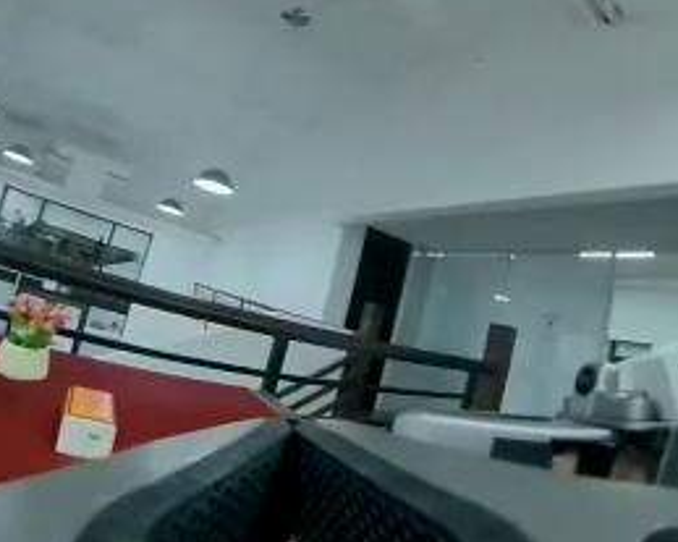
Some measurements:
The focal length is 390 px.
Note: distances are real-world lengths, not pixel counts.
What is the direct line distance between the spot at pixel (71, 197) and the spot at pixel (616, 247)? 8.26 meters
Estimate the distance that separates the spot at pixel (210, 6) and the spot at pixel (19, 132). 5.29 meters
State how much farther from the camera the spot at pixel (19, 132) is than the spot at pixel (344, 56). 1.85 meters
How far from the camera would you say the spot at pixel (616, 247) is? 3.82 meters
Is the spot at pixel (71, 197) or the spot at pixel (647, 257) the nearer one? the spot at pixel (647, 257)
